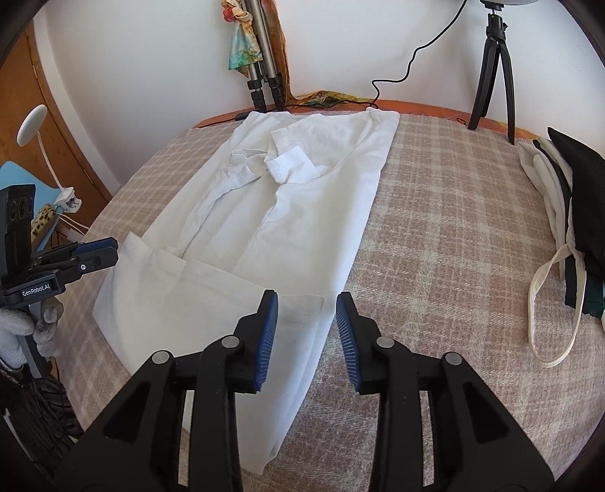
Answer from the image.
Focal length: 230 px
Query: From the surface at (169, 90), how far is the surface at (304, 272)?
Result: About 72.3 centimeters
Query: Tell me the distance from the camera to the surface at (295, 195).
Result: About 20.2 centimeters
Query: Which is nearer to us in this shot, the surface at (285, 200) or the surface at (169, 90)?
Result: The surface at (285, 200)
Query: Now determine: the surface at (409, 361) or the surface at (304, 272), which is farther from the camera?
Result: The surface at (304, 272)
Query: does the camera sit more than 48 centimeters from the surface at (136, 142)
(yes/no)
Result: Yes
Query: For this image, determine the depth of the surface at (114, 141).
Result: About 85.8 centimeters
